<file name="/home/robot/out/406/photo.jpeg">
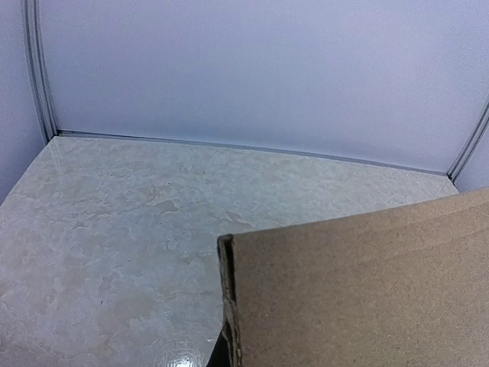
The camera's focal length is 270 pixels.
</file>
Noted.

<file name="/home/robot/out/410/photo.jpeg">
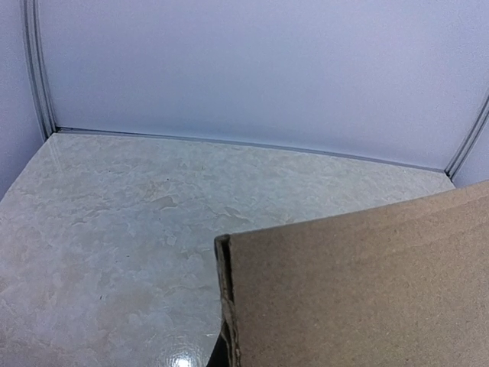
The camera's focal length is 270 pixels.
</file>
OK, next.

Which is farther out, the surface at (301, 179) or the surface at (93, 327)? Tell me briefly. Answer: Looks like the surface at (301, 179).
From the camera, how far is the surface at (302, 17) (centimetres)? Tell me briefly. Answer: Close to 44.9 cm.
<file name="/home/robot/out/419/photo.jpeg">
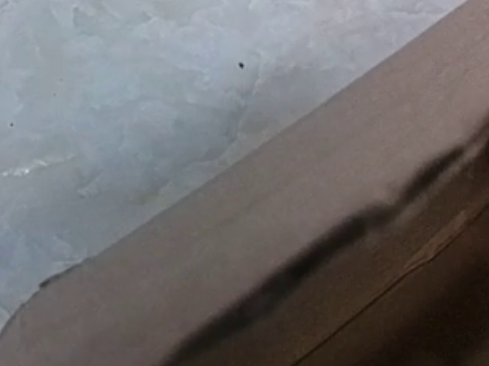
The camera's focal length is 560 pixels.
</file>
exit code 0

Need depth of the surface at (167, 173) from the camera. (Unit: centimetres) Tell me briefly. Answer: 22.0 cm, roughly.
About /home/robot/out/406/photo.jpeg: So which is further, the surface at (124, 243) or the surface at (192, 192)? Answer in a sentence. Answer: The surface at (192, 192) lies farther out.
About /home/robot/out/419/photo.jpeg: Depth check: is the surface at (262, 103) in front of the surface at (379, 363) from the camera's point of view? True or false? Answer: false
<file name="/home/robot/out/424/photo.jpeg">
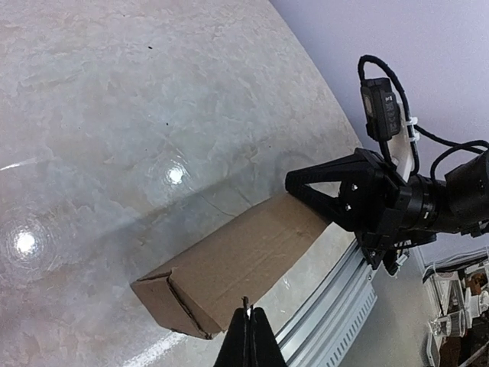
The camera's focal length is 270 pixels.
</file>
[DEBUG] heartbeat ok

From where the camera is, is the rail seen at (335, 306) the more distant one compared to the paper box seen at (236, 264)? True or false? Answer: true
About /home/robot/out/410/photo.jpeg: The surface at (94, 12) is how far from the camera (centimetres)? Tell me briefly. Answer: Close to 40.7 cm.
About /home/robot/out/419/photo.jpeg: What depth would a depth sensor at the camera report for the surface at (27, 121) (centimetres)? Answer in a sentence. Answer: That's 22.6 cm.
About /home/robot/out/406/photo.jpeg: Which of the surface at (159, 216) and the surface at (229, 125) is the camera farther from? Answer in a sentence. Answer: The surface at (229, 125), it's more distant.
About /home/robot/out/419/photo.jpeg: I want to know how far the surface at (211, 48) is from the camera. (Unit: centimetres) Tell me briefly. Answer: Estimated at 25.3 cm.
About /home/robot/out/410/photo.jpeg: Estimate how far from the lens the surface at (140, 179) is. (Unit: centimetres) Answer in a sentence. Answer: It's about 46.8 cm away.
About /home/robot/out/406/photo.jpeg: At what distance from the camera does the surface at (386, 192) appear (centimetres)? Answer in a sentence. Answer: That's 55.7 cm.
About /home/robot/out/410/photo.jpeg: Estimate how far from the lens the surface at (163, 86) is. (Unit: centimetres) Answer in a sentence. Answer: Its depth is about 53.6 cm.
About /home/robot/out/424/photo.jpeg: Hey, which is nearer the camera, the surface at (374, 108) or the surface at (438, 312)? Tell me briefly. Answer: Should be the surface at (374, 108).
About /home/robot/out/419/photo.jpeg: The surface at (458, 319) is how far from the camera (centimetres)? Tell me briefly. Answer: Looks like 19.6 cm.
